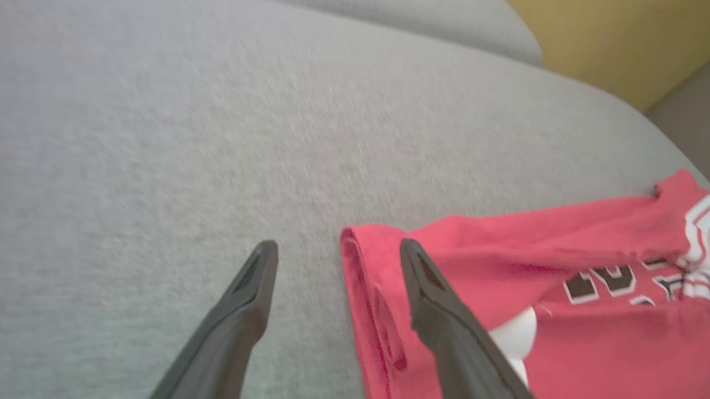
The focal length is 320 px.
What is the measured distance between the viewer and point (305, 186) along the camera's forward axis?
0.553ft

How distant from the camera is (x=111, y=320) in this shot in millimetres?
105

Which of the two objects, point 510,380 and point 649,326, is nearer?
point 510,380

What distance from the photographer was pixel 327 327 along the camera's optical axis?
132 mm

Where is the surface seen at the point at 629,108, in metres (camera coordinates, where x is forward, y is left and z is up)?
(0.503, -0.425, 0.140)

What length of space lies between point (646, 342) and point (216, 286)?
25.4cm

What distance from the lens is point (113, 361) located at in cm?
9.9

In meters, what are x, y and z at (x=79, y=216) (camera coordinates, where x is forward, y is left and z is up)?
(0.121, 0.114, -0.007)

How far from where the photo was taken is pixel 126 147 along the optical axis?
14.6 centimetres

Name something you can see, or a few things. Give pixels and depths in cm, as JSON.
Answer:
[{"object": "yellow panel", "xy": [620, 24], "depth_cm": 61.0}, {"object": "garment", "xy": [569, 313], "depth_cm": 17.1}]

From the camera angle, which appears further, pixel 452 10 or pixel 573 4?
pixel 573 4

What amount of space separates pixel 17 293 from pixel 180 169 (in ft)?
0.256

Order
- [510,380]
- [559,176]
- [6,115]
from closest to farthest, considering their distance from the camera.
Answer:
[510,380] < [6,115] < [559,176]

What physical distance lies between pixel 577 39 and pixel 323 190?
0.759 metres

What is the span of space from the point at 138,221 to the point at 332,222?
0.286 ft

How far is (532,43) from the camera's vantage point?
67.5 cm

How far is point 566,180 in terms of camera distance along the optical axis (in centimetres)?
26.3

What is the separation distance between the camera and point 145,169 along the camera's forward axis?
14.3cm
